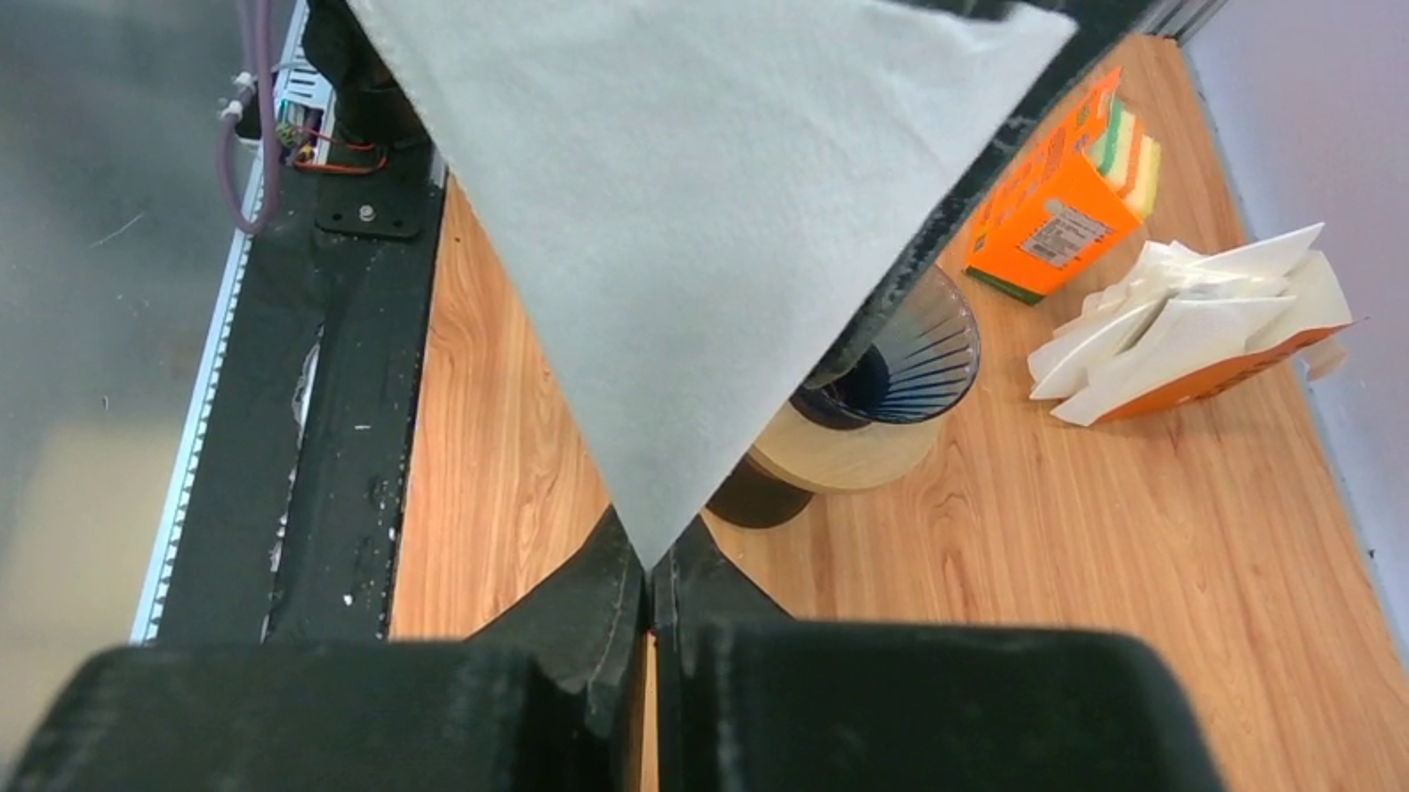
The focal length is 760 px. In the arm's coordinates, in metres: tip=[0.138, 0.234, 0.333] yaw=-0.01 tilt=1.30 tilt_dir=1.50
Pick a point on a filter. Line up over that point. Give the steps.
Filter: at (706, 213)
Going straight down, the gripper lands at: (621, 511)
Offset right in the image ≈ -0.004 m
Offset up in the image ≈ 0.012 m
Image right, in the arm's axes = (cos(yaw), sin(yaw)) = (cos(-0.01), sin(-0.01)) = (1.000, -0.010)
Image up, in the arm's axes = (-sin(yaw), cos(yaw)) = (0.010, 1.000)
Move = offset right × image right + offset up × image up = -0.004 × (1.000, -0.010) + 0.012 × (0.010, 1.000) = (-0.004, 0.012) m
Goal = tip + move = (0.138, 0.234) + (-0.004, 0.012) = (0.134, 0.246) m
Distance to move = √((-0.004)² + 0.012²) = 0.013 m
Lined up before moving (within 0.02 m)? 0.013 < 0.02, so yes
